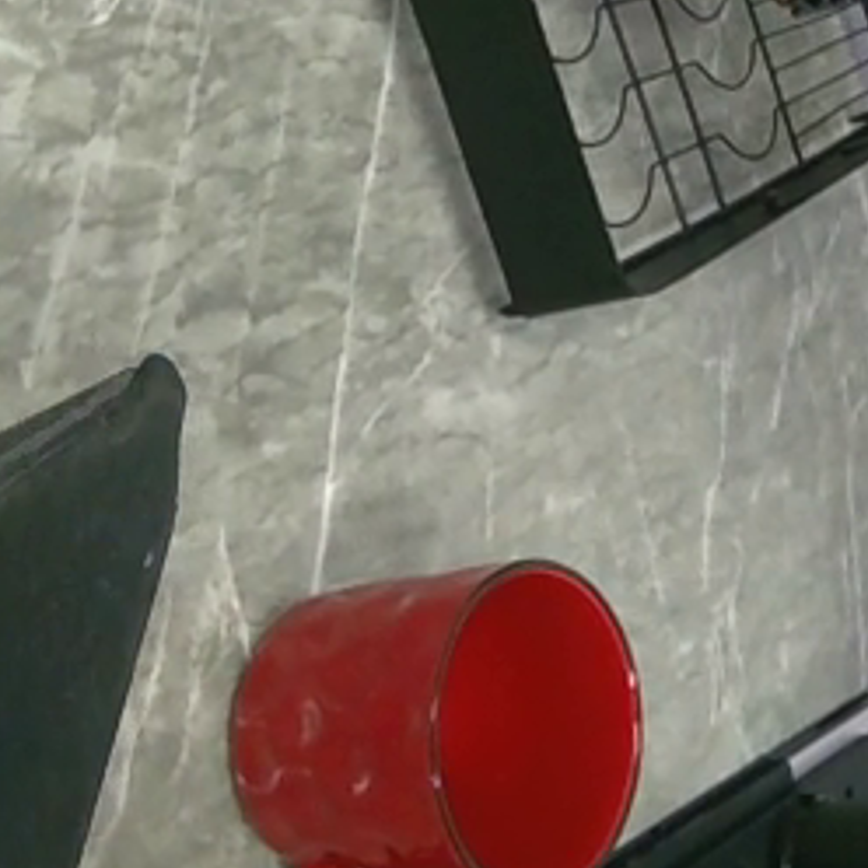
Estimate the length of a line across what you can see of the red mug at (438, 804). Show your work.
Physical size ≈ 10.8 cm
Endpoints: (256, 831), (636, 775)
Size in pixels = sqrt((636 - 256)^2 + (831 - 775)^2) = 384 px
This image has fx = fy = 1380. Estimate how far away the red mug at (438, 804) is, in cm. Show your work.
Depth = focal length * physical size / size in pixels = 1380 * 10.8 / 384 = 38.8 cm
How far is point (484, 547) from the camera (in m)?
0.49
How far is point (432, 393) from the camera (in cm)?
48.4
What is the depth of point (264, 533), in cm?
41.2
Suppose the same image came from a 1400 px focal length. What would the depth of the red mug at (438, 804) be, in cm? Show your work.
Depth = focal length * physical size / size in pixels = 1400 * 10.8 / 384 = 39.4 cm
